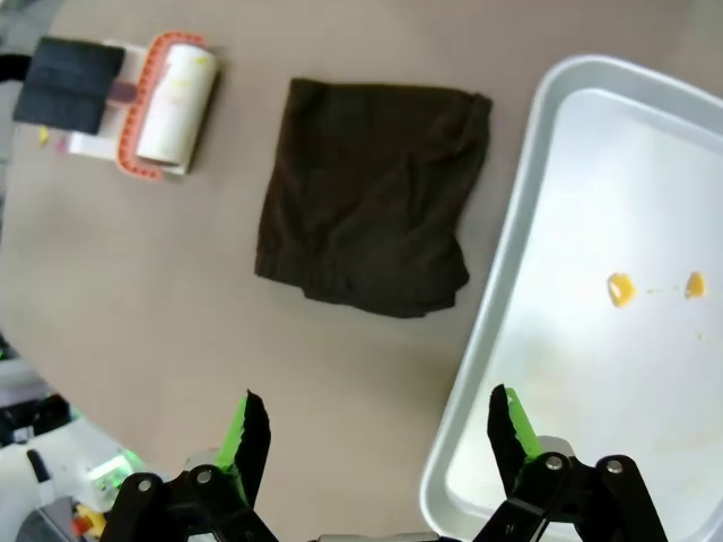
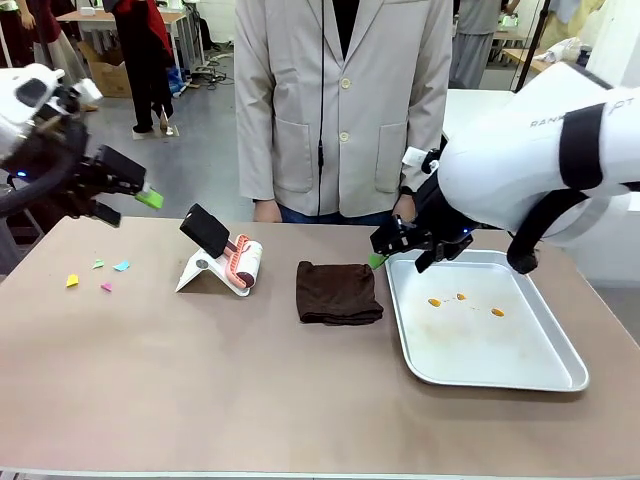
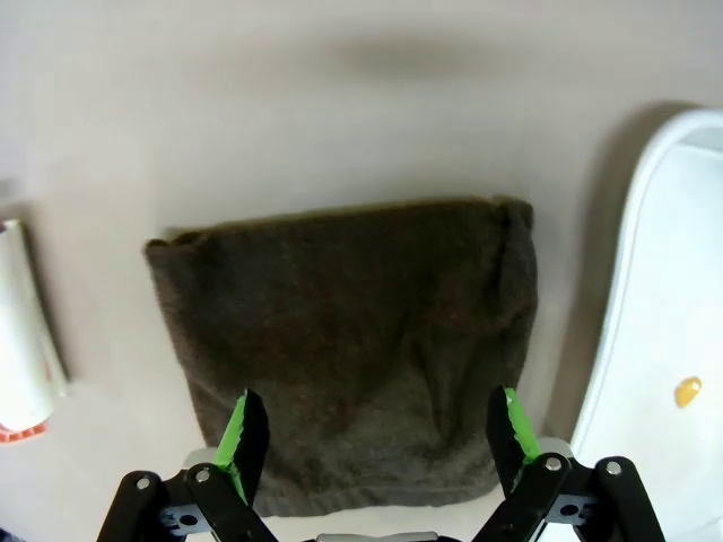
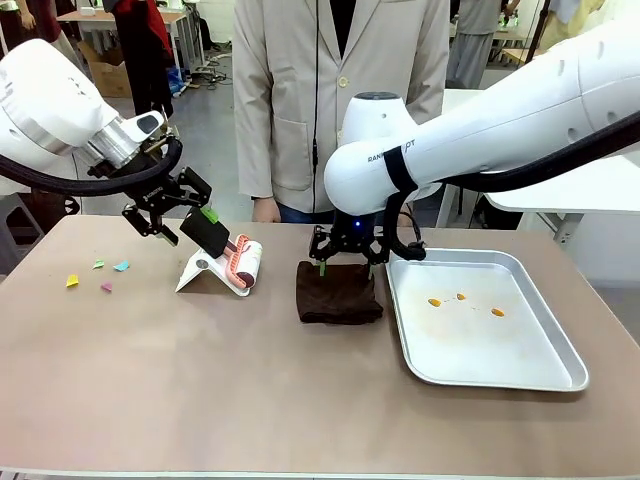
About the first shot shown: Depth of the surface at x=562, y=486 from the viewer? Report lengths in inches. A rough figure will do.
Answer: 3 in
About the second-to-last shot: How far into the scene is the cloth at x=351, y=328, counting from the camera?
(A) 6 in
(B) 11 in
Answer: (A)
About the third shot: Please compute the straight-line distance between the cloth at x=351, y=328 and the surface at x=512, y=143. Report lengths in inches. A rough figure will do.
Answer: 4 in
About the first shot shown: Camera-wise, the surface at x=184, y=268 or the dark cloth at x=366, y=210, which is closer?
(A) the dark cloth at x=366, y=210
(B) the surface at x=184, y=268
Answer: (A)
